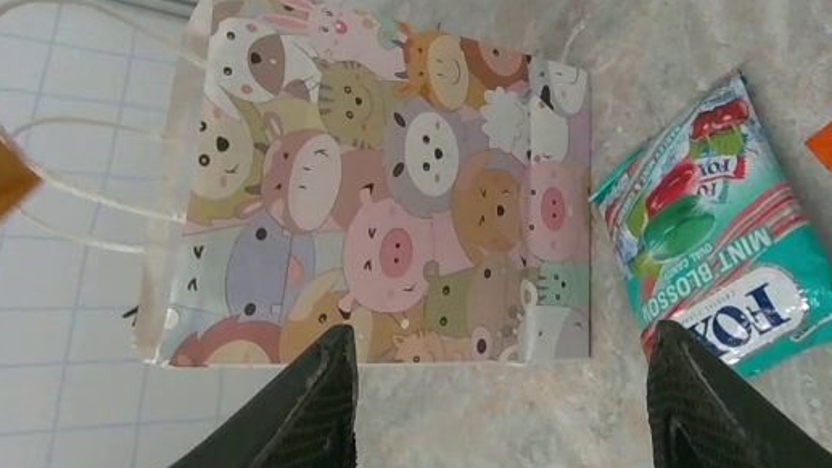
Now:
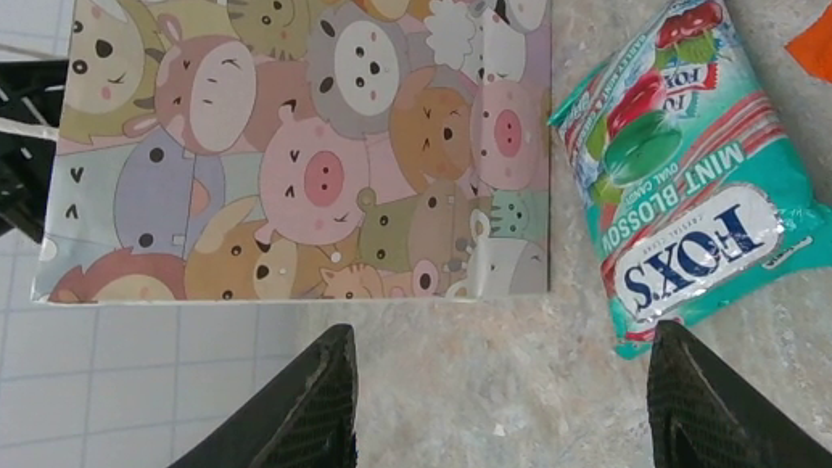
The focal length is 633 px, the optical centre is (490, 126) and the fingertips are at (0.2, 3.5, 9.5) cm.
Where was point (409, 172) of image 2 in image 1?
[467, 246]
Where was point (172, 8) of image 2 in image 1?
[275, 107]
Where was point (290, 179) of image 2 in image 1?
[368, 254]
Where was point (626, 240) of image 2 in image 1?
[665, 311]
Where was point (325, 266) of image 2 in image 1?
[396, 332]
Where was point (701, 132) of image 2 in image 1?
[732, 217]
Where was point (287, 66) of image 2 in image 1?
[366, 154]
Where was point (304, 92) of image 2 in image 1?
[380, 176]
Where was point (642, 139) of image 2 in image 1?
[679, 220]
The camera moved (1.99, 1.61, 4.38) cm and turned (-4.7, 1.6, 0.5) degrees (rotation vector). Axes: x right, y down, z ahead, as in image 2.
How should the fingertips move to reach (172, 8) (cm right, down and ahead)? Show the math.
In image 1: (275, 107)
Lens distortion: small
Corrected for the turn = (275, 107) rotated by (4.7, -1.6, -0.5) degrees = (253, 56)
Parallax in x = 253 - 172 = 81 px
Pixels from centre = 253 - 490 = -237 px
Depth = (focal length * move right - pixels from centre * move ahead) / parallax = (633 * 1.99 - (-237) * 4.38) / 81 = (1259.67 - (-1038.06)) / 81 = 2297.73 / 81 = 28.4 cm
Right of the camera = (x - centre x) * depth / focal length = (172 - 490) * 28.4 / 633 = -14.3 cm
Down from the camera = (y - centre y) * depth / focal length = (8 - 126) * 28.4 / 633 = -5.3 cm
From the fingertips = (right, down, depth) - fingertips = (-14.3, -5.3, 28.4) - (0.2, 3.5, 9.5) = (-14.5, -8.8, 18.9) cm
Would the fingertips close on that exact spot? no
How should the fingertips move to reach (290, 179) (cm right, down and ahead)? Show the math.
In image 1: (368, 254)
Lens distortion: small
Corrected for the turn = (368, 254) rotated by (4.7, -1.6, -0.5) degrees = (352, 202)
Parallax in x = 352 - 290 = 62 px
Pixels from centre = 352 - 490 = -138 px
Depth = (focal length * move right - pixels from centre * move ahead) / parallax = (633 * 1.99 - (-138) * 4.38) / 62 = (1259.67 - (-604.44)) / 62 = 1864.11 / 62 = 30.1 cm
Right of the camera = (x - centre x) * depth / focal length = (290 - 490) * 30.1 / 633 = -9.5 cm
Down from the camera = (y - centre y) * depth / focal length = (179 - 126) * 30.1 / 633 = 2.5 cm
From the fingertips = (right, down, depth) - fingertips = (-9.5, 2.5, 30.1) - (0.2, 3.5, 9.5) = (-9.7, -1.0, 20.6) cm
Would the fingertips close on that exact spot? no
